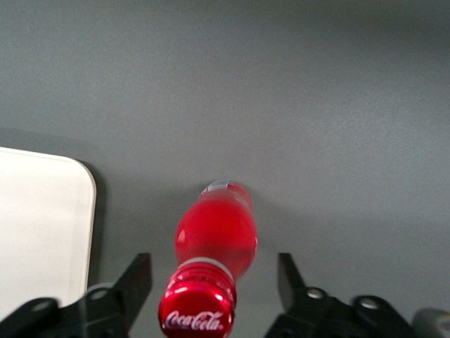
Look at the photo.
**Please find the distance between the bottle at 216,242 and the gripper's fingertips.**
The gap from the gripper tips to the bottle at 216,242 is around 0.021 m.

